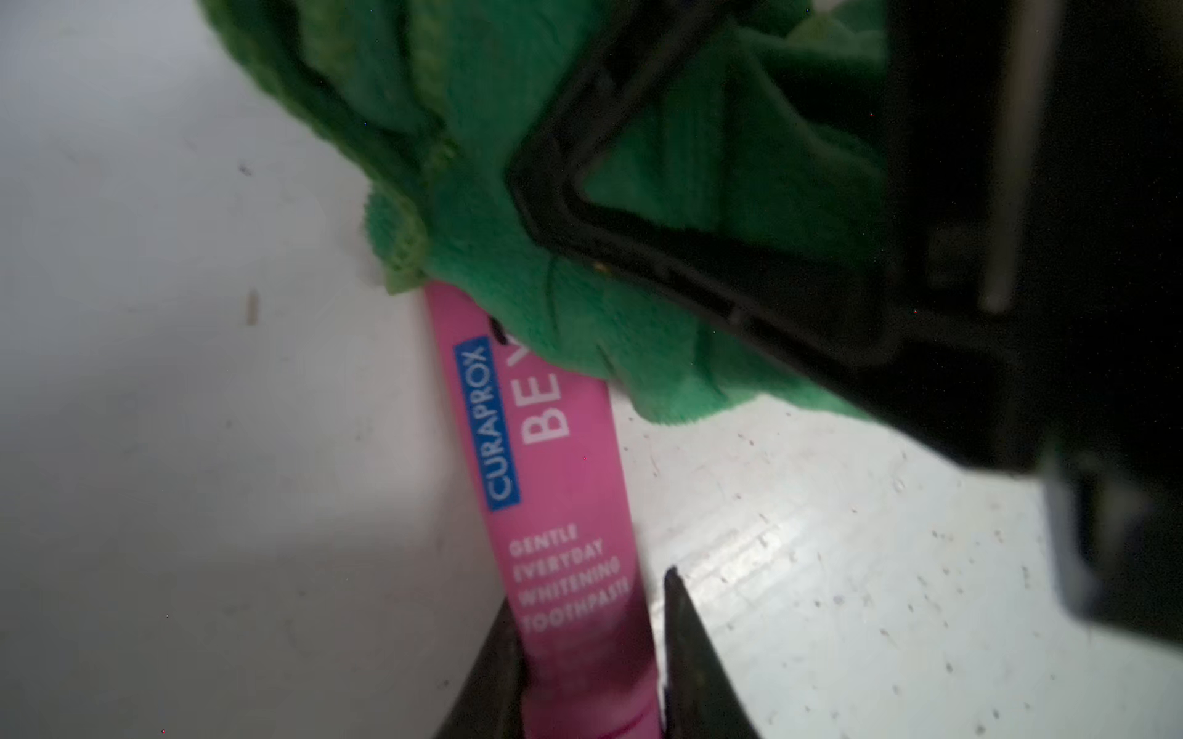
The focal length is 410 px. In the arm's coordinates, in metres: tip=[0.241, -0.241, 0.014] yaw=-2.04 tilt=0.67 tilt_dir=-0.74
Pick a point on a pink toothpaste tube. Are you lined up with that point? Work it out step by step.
Pink toothpaste tube: pixel (532, 411)
Spot straight below the gripper: (589, 596)
Offset right in the image: about -0.015 m
Offset up in the image: about 0.038 m
Image right, in the arm's axes = (cos(yaw), sin(yaw)) = (cos(-2.04), sin(-2.04)) = (-0.452, -0.892)
Image up, in the arm's axes = (-sin(yaw), cos(yaw)) = (0.892, -0.452)
Move = offset right * image right + offset up * image up = -0.015 * (-0.452, -0.892) + 0.038 * (0.892, -0.452) = (0.041, -0.004) m
New position = tip + move = (0.241, -0.241) + (0.041, -0.004) = (0.282, -0.245) m
Distance to move = sqrt(0.041^2 + (-0.004)^2) = 0.041 m
Lined up (within 0.02 m)? 0.041 >= 0.02, so no
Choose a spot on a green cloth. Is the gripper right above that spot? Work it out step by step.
Green cloth: pixel (421, 83)
Spot straight below the gripper: (589, 596)
Offset right in the image: about -0.035 m
Offset up in the image: about 0.083 m
Image right, in the arm's axes = (cos(yaw), sin(yaw)) = (cos(-2.04), sin(-2.04)) = (-0.452, -0.892)
Image up, in the arm's axes = (-sin(yaw), cos(yaw)) = (0.892, -0.452)
Move = offset right * image right + offset up * image up = -0.035 * (-0.452, -0.892) + 0.083 * (0.892, -0.452) = (0.090, -0.006) m
New position = tip + move = (0.241, -0.241) + (0.090, -0.006) = (0.331, -0.247) m
Distance to move = sqrt(0.090^2 + (-0.006)^2) = 0.090 m
Lined up (within 0.02 m)? 0.090 >= 0.02, so no
